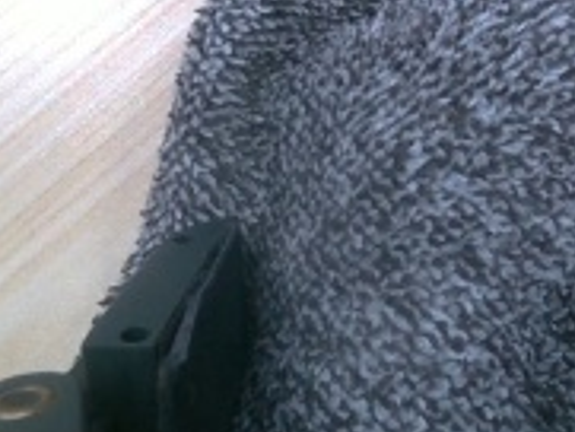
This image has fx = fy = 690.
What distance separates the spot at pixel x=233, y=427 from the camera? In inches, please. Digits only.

3.6

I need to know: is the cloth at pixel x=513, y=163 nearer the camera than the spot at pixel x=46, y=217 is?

yep

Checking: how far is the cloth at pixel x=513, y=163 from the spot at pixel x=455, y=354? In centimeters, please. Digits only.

2.9

